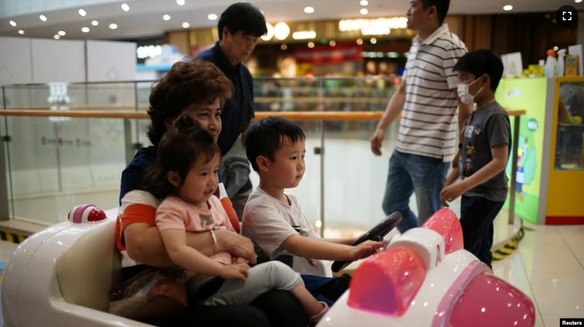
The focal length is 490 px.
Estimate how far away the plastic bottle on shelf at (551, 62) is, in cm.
442.2
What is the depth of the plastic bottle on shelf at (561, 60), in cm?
429.7
